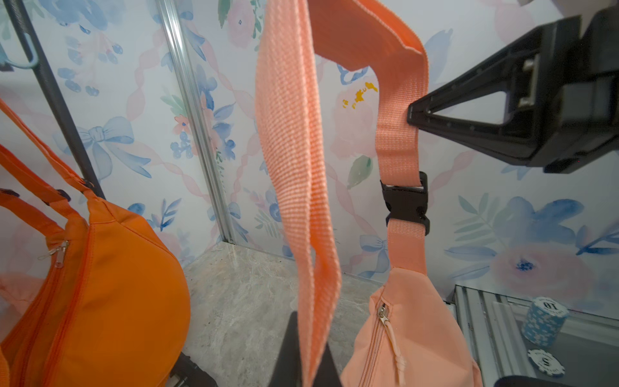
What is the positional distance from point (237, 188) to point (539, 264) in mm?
770

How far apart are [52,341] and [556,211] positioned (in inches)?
31.40

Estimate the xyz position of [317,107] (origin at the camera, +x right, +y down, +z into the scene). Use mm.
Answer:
(4, -25, 65)

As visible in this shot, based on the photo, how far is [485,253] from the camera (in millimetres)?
454

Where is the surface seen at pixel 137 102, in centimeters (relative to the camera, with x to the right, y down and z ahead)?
(-43.0, -22.9, 55.6)

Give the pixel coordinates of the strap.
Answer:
[294, 168]

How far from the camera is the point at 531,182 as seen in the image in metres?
0.377

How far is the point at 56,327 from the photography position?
0.970 feet

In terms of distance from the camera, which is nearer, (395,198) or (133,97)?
(395,198)

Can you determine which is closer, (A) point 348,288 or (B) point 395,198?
(B) point 395,198

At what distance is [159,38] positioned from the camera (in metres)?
0.584

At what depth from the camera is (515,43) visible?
0.128 meters

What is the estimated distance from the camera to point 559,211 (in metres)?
0.376

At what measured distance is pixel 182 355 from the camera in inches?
16.04

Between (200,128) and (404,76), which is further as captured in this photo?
(200,128)

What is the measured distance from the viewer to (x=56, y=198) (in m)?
0.302

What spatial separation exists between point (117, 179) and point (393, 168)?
2.090 ft

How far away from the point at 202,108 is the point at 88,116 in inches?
10.59
